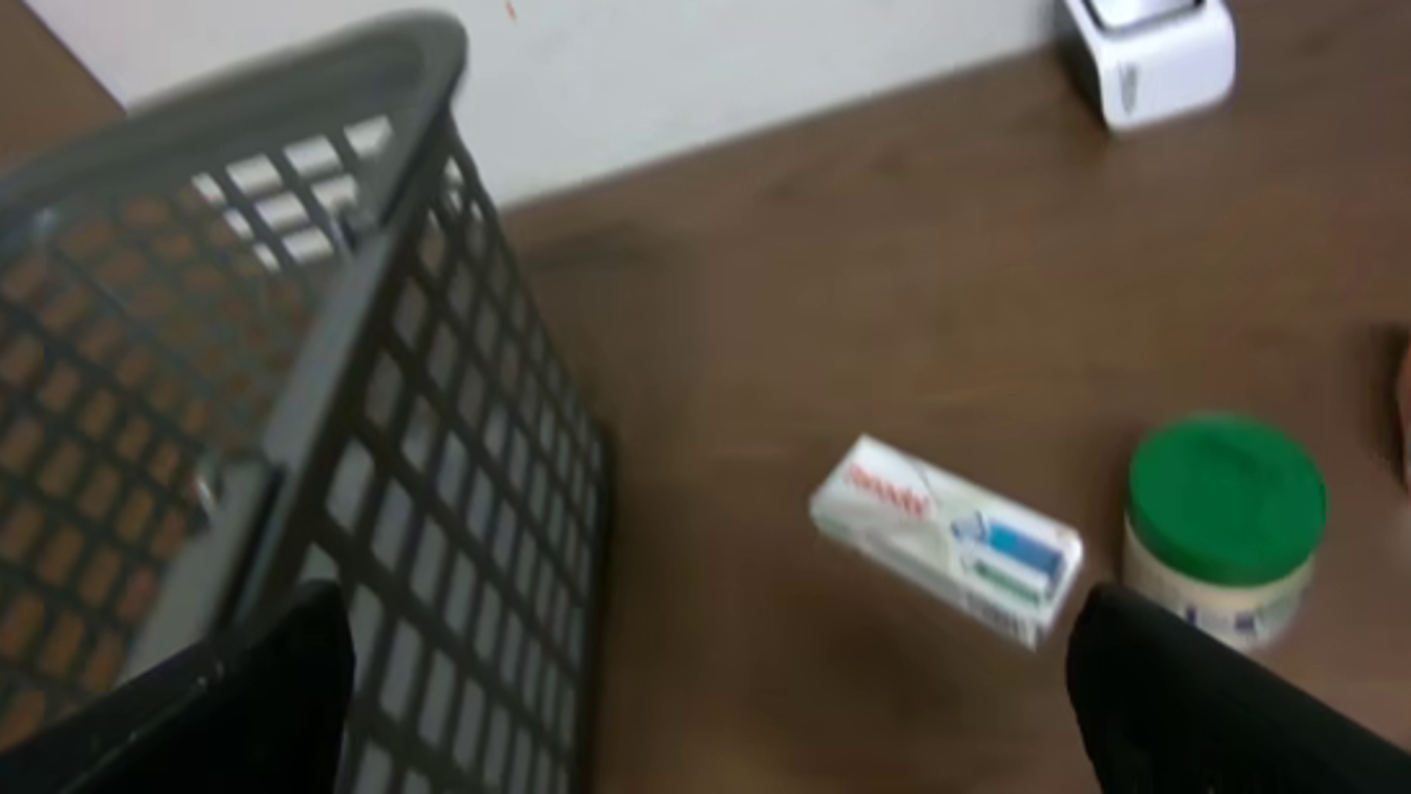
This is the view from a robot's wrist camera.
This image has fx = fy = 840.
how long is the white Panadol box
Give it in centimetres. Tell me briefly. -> Around 12.3 centimetres, longest side.
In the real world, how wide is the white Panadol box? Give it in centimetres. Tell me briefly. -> Just about 5.3 centimetres.
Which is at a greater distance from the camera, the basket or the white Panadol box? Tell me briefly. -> I'd go with the basket.
